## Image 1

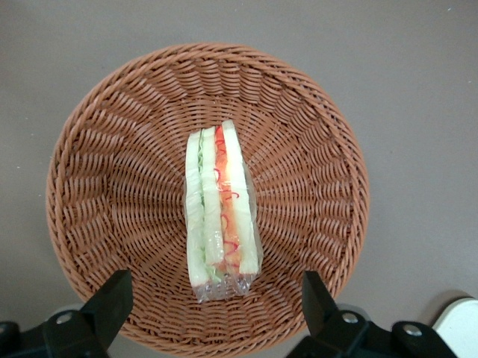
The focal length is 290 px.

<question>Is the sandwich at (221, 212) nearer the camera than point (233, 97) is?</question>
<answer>yes</answer>
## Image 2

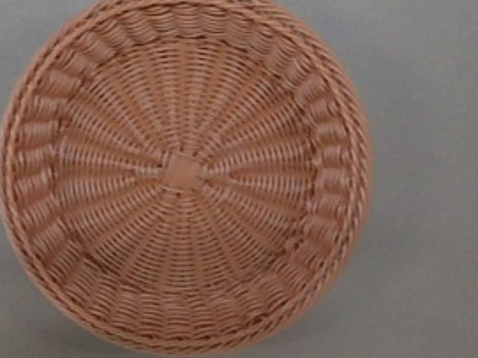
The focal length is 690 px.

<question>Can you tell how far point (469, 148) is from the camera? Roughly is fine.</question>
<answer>~0.61m</answer>
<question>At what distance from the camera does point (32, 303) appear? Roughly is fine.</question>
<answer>~0.60m</answer>
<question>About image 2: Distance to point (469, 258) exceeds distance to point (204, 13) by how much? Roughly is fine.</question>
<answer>~0.09m</answer>
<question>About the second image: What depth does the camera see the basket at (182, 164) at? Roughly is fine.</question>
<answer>~0.58m</answer>
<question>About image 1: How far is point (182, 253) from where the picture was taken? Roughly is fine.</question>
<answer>~0.31m</answer>
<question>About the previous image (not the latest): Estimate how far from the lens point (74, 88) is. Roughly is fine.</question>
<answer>~0.30m</answer>
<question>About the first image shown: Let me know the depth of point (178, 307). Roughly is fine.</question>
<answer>~0.31m</answer>
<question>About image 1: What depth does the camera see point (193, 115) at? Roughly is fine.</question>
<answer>~0.29m</answer>
